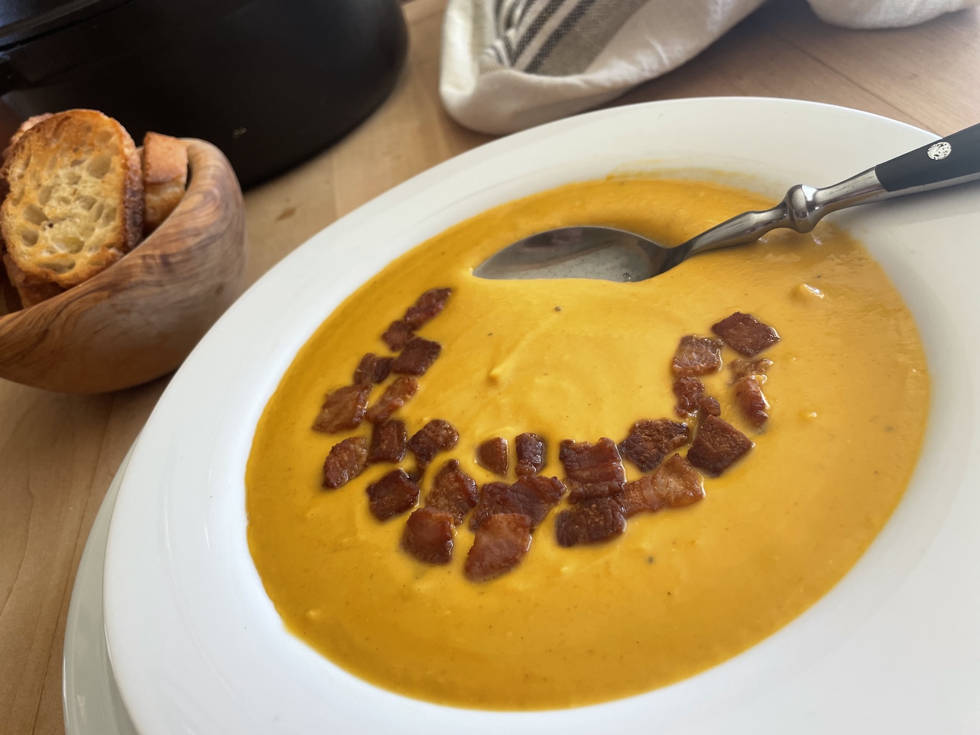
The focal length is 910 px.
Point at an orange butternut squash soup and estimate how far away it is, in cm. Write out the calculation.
Pixel: (579, 399)
Edges: (261, 576), (917, 340)
Size in the image = sqrt((917 - 261)^2 + (576 - 340)^2) = 697 px
True size ≈ 17.5 cm
Depth = focal length * true size / size in the image = 910 * 17.5 / 697 = 22.8 cm
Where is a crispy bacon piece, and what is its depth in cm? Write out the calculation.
Pixel: (519, 499)
Edges: (473, 512), (563, 489)
Size in the image = sqrt((563 - 473)^2 + (512 - 489)^2) = 93 px
True size ≈ 2.3 cm
Depth = focal length * true size / size in the image = 910 * 2.3 / 93 = 22.5 cm
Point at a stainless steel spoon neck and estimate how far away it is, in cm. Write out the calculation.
Pixel: (788, 214)
Edges: (678, 249), (880, 182)
Size in the image = sqrt((880 - 678)^2 + (249 - 182)^2) = 213 px
True size ≈ 5.9 cm
Depth = focal length * true size / size in the image = 910 * 5.9 / 213 = 25.2 cm
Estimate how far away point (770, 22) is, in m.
0.36
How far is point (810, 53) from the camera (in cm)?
33.8
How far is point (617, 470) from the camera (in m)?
0.23
